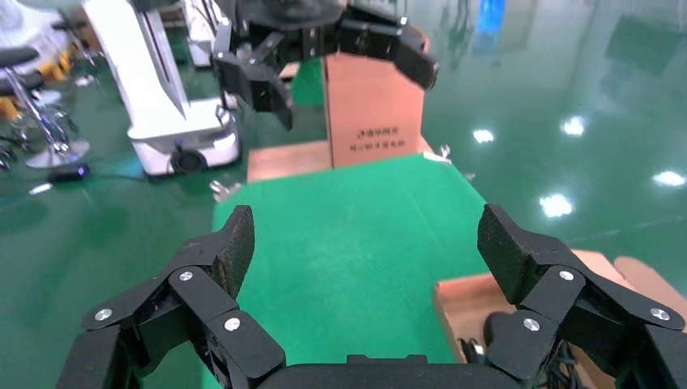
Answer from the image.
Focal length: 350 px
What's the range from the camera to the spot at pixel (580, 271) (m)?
around 0.10 metres
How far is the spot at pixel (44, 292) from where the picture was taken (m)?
around 1.44 metres
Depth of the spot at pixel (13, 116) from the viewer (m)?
around 2.54 metres
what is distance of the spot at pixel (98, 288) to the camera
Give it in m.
around 1.44 metres
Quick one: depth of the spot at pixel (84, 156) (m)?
around 2.27 metres
